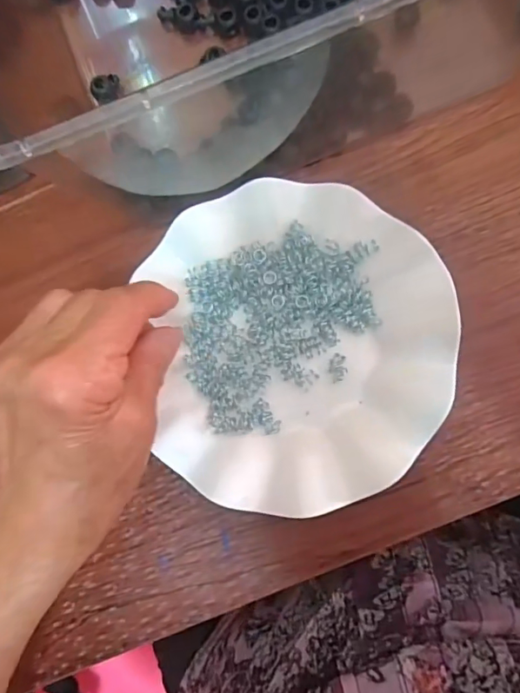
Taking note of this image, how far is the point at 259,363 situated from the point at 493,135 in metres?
0.20

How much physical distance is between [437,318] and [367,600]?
17.2cm

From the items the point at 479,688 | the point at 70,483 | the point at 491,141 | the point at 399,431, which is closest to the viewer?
the point at 70,483

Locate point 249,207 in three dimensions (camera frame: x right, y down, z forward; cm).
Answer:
(-0.6, -8.1, 29.3)

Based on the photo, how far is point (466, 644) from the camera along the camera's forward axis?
0.23 meters

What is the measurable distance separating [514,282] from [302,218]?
0.13 metres

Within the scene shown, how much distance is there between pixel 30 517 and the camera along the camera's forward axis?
0.18 meters

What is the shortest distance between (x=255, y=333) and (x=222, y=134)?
0.13 m

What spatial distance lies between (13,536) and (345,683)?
159mm

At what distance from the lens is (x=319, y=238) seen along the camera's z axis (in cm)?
29.2

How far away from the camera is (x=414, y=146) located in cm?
31.3

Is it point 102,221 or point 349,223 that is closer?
point 349,223

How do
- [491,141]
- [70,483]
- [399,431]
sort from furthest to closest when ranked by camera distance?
[491,141]
[399,431]
[70,483]

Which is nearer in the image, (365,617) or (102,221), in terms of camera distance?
(365,617)

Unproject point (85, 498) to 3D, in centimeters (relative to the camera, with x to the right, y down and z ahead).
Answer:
(-6.5, 5.7, 18.7)

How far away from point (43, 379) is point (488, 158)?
0.918ft

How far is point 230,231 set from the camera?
295 millimetres

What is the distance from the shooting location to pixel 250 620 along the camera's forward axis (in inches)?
12.99

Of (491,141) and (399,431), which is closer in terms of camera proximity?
(399,431)

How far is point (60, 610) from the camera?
0.30 metres

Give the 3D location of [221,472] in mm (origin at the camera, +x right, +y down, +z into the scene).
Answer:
(-22, 71, 278)

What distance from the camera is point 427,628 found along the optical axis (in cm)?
24.7

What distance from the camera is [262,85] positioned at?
0.31 m
